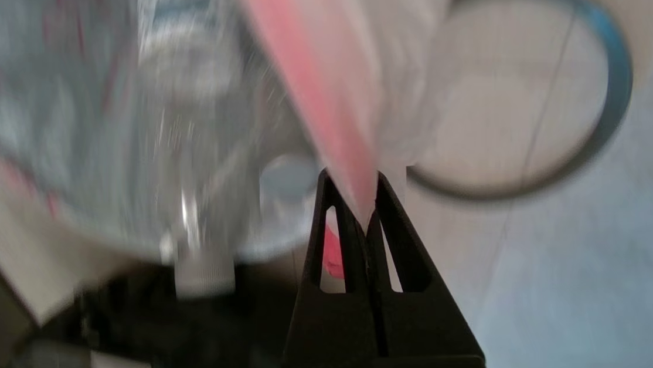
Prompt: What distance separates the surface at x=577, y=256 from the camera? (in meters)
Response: 0.507m, roughly.

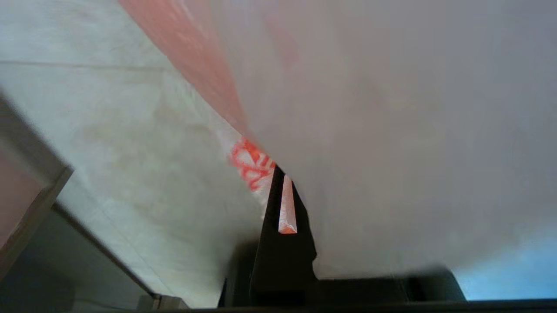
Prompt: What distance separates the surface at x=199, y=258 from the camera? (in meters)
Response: 0.677m, roughly.

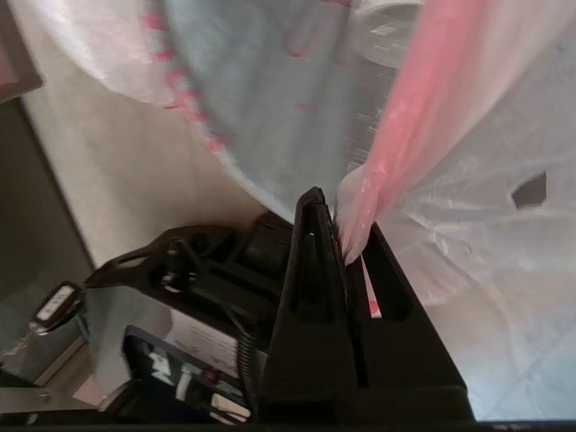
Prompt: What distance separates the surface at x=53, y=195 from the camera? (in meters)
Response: 0.855m, roughly.

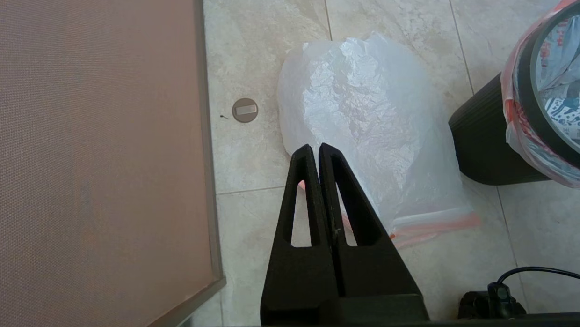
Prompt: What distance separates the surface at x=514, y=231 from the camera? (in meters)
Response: 0.642m, roughly.

